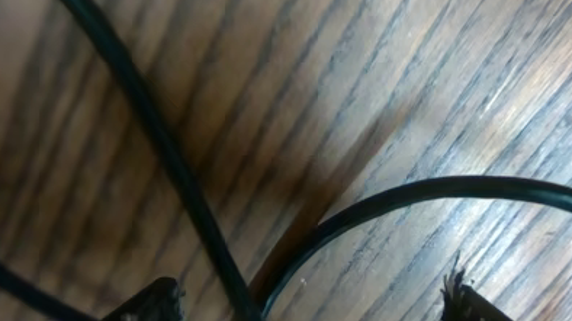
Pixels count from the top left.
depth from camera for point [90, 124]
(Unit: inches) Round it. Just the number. 4
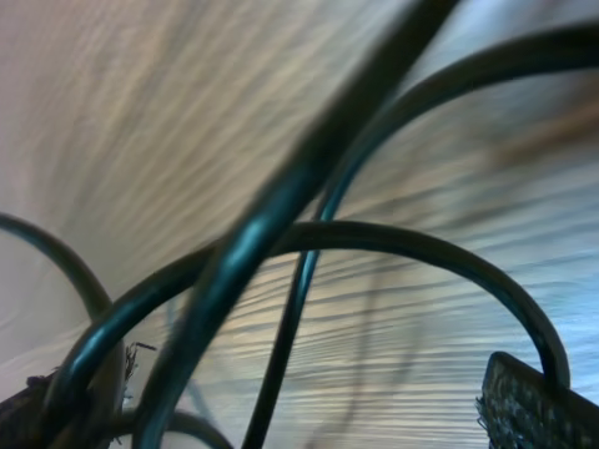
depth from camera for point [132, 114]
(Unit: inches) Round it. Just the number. 8
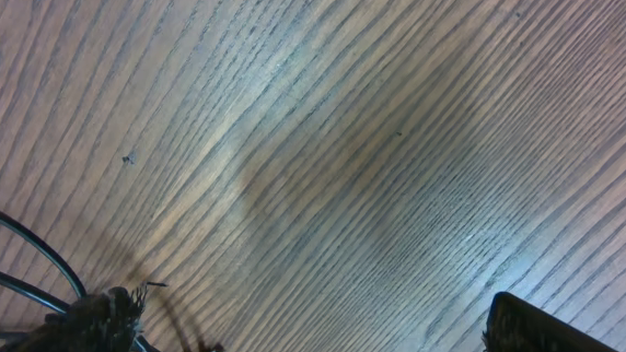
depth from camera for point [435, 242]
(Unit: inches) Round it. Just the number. 8
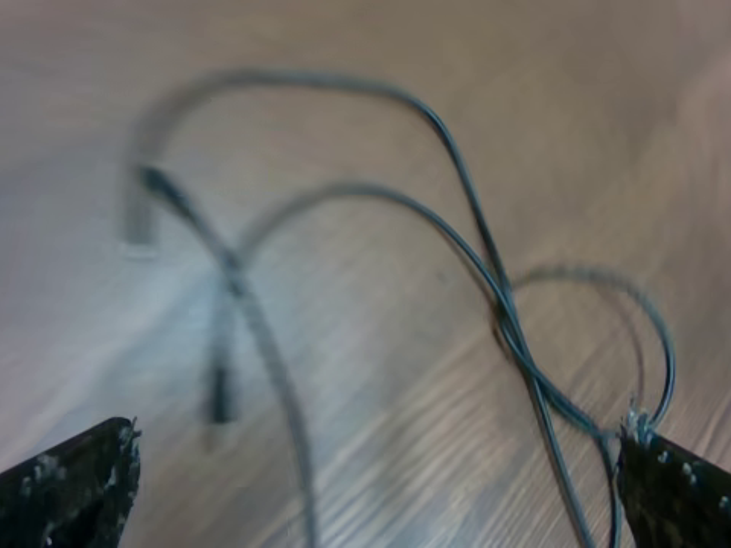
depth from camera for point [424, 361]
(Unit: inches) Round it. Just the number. 11
